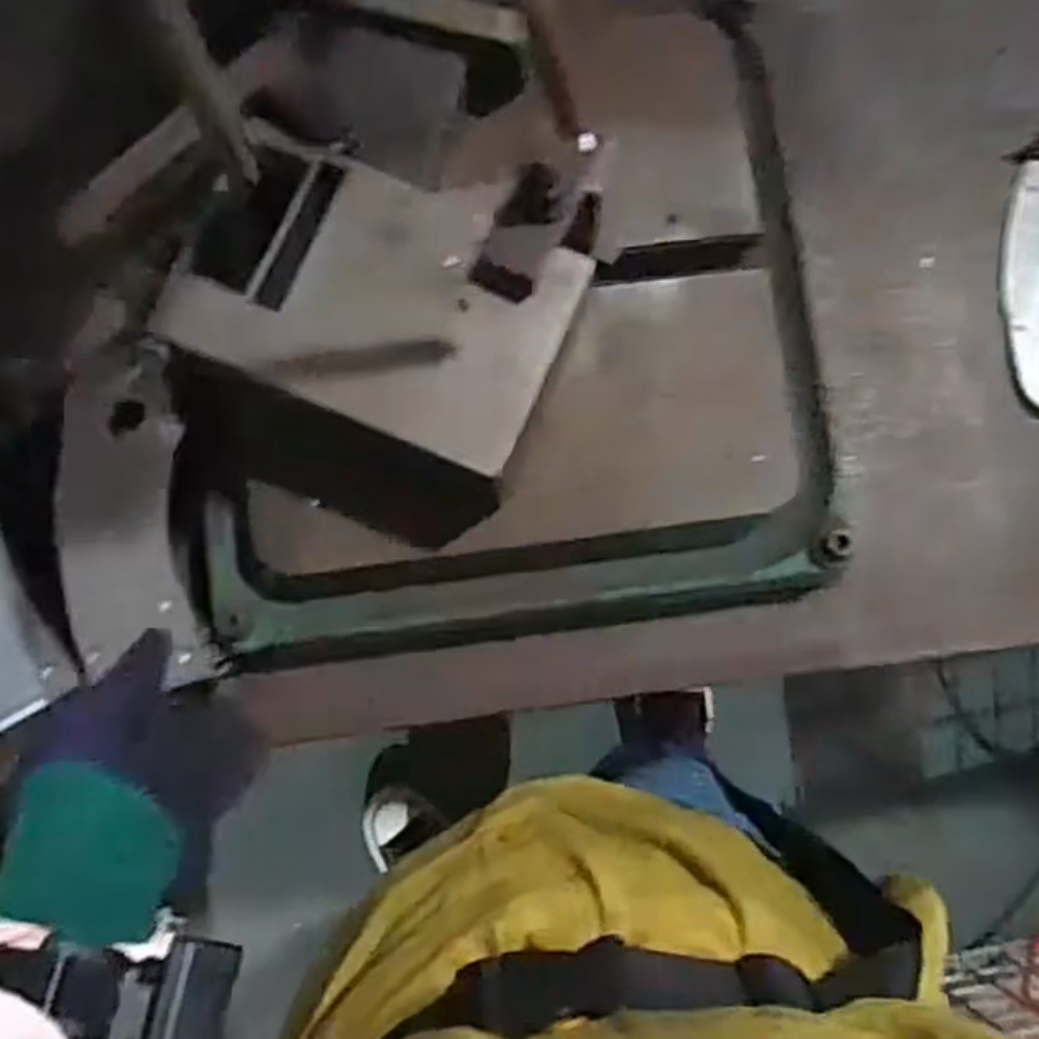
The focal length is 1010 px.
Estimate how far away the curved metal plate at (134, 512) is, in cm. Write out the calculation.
Endpoints: (116, 338), (176, 686)
True size ~ 18.5 cm
Size in pixels = sqrt((176 - 116)**2 + (686 - 338)**2) = 353 px
Depth = focal length * true size / size in pixels = 1010 * 18.5 / 353 = 52.9 cm
